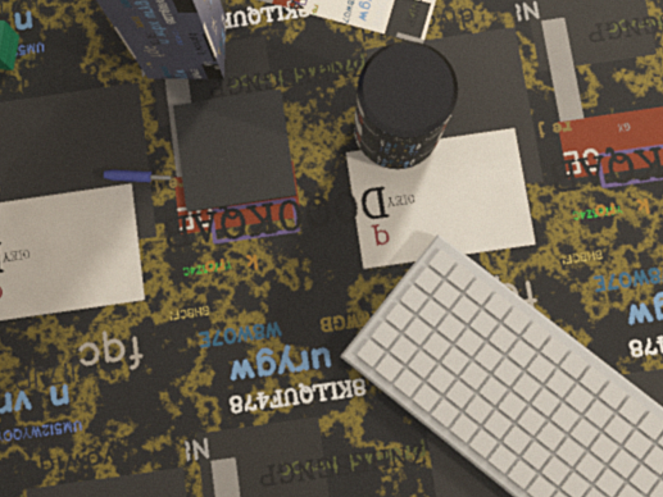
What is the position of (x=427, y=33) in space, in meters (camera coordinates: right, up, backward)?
(0.084, 0.188, -0.729)

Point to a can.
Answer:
(403, 104)

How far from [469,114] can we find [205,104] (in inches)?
9.00

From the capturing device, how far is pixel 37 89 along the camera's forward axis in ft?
2.37

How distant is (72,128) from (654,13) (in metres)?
0.52

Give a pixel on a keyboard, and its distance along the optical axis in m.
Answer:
[540,413], 0.671 m

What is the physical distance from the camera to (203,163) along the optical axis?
0.71 meters

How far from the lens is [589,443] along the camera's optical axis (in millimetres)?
665

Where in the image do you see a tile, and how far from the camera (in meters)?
(234, 150), 0.711 meters

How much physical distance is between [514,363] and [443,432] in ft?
0.27

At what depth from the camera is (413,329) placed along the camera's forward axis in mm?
677

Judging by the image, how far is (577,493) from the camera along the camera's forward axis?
2.164 ft

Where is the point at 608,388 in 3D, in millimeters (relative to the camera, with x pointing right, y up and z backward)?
(221, -112, -671)

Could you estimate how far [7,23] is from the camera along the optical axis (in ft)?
2.30

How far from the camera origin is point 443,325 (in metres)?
0.68

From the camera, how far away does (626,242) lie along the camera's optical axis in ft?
2.31
